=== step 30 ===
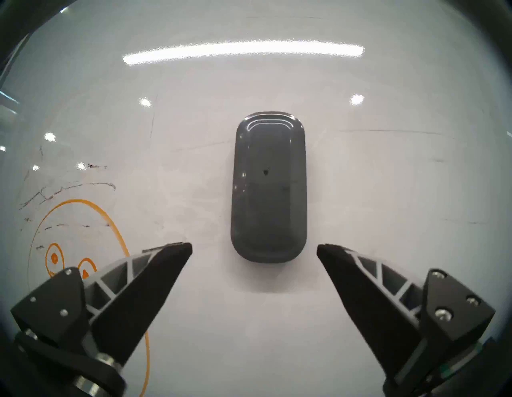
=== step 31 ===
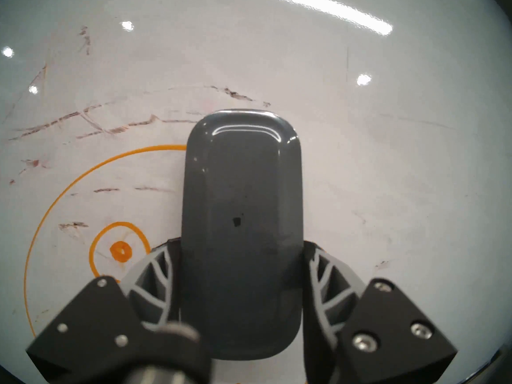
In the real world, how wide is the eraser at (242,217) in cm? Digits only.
6.0

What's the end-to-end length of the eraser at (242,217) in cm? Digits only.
12.9

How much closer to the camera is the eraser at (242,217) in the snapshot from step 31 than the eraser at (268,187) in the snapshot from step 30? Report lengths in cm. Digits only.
4.8

